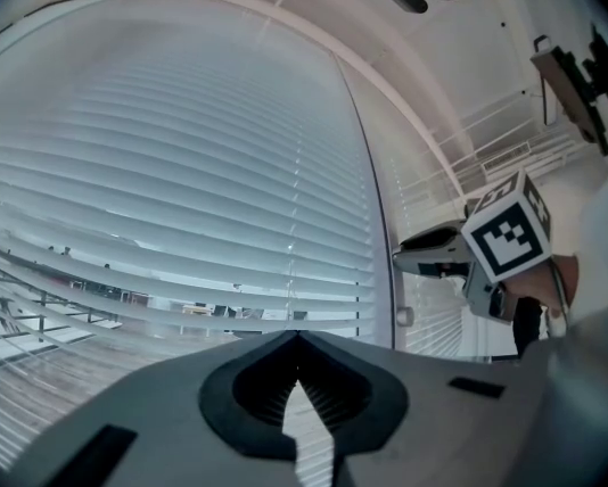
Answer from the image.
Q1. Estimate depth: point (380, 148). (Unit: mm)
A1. roughly 452 millimeters

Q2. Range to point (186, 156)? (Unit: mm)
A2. roughly 155 millimeters

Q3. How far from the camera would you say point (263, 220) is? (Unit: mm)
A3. roughly 192 millimeters

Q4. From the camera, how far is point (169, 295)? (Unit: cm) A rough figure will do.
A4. roughly 12 centimeters

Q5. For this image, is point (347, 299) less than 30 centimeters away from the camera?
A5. yes

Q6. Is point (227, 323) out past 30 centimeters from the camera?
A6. no

